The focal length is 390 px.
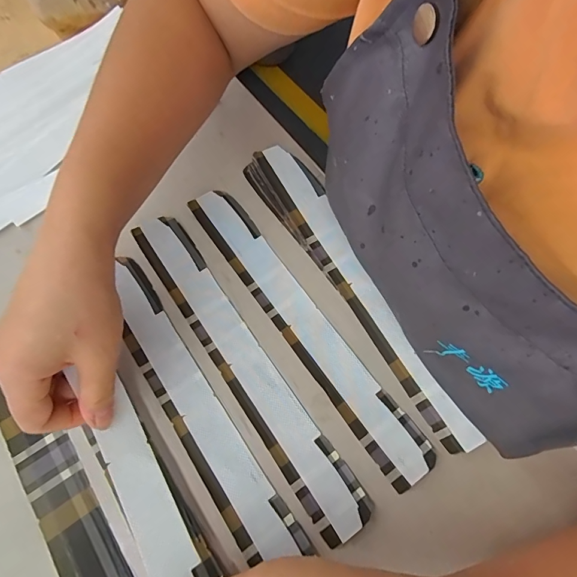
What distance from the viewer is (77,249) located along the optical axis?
0.675 ft

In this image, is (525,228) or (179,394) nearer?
(525,228)

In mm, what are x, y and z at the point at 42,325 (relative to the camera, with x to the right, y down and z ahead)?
(-127, 19, 199)

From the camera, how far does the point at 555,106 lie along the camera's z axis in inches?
5.67

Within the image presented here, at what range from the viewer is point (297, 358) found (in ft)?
0.917

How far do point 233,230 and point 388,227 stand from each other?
0.156 metres

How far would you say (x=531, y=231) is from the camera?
0.164 m

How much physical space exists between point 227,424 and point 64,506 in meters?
0.110

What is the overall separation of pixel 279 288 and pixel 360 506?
157 mm

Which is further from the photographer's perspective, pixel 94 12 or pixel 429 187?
pixel 94 12

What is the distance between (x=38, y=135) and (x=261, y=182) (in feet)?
0.655

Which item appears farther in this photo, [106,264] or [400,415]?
[400,415]

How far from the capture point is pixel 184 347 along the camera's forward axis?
0.284m

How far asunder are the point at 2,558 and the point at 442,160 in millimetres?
323

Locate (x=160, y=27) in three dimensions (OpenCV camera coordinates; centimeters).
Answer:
(-8.2, -16.8, 24.9)

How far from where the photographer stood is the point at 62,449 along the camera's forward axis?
0.836ft

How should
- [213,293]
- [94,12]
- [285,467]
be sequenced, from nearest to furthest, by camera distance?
1. [285,467]
2. [213,293]
3. [94,12]

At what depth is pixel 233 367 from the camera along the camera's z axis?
0.278 metres

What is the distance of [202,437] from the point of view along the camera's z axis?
260mm

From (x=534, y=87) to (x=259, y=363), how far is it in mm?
218

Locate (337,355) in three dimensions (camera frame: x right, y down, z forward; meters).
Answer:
(0.036, 0.049, 0.284)

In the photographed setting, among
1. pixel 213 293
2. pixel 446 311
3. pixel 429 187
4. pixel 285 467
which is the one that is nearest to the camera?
pixel 429 187

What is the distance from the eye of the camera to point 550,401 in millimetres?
178
